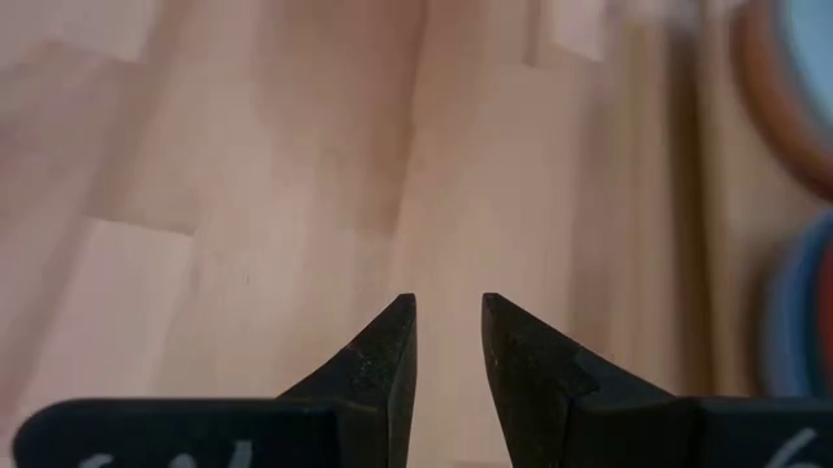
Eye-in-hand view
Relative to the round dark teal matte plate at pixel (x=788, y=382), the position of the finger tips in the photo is higher.
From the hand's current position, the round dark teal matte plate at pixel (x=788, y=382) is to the right.
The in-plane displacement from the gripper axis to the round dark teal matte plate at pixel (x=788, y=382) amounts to 16.1 cm to the right and 7.5 cm down.
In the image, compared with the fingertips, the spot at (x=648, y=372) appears lower.
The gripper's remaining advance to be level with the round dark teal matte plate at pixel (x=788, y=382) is 6.1 cm.
